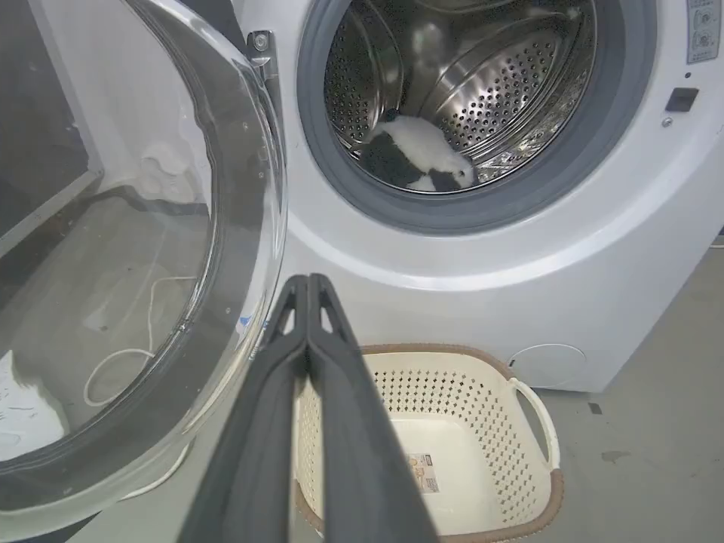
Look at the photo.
Farther one, the spot at pixel (716, 505) or the spot at pixel (680, 381)? -> the spot at pixel (680, 381)
When you look at this picture and think about how far things are from the camera, which would you say is nearer, the spot at pixel (688, 330) or the spot at pixel (603, 115)? -> the spot at pixel (603, 115)
The spot at pixel (379, 231) — depth? No need to be exact. -> roughly 507 mm
